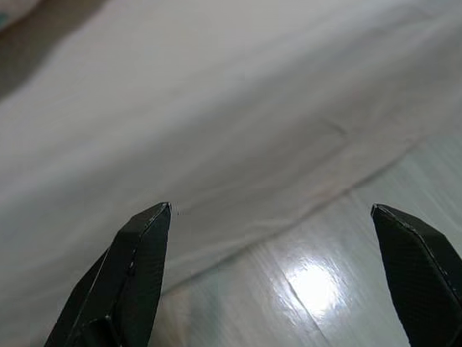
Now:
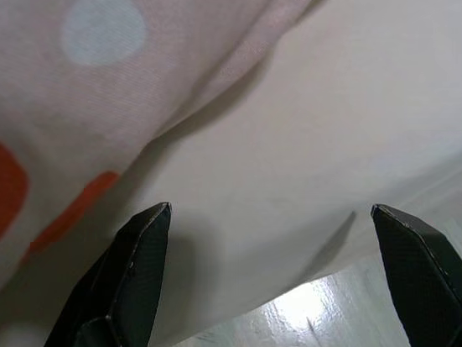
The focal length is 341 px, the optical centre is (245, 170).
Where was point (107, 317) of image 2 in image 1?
on the gripper
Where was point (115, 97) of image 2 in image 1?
out of view
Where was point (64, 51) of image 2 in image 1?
out of view
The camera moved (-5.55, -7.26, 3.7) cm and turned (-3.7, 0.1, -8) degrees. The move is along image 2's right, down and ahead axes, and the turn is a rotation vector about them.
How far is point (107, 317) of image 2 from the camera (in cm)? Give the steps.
In image 1: it moves with the camera, so can't triangulate
Depth by eye ≈ 6.6 cm
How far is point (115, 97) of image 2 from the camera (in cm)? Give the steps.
In image 1: out of view, so can't triangulate
Depth by eye ≈ 6.8 cm
